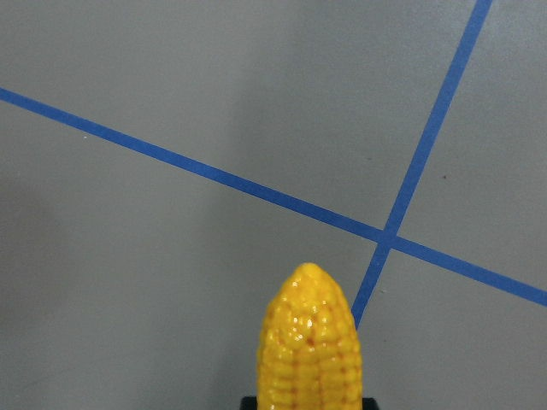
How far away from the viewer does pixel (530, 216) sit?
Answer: 0.277 metres
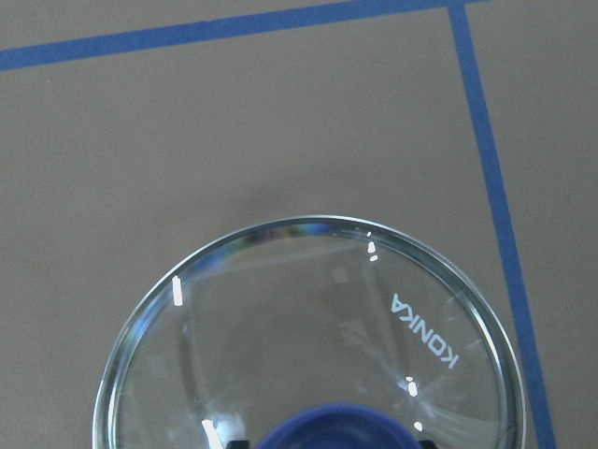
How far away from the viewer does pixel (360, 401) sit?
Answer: 0.207 metres
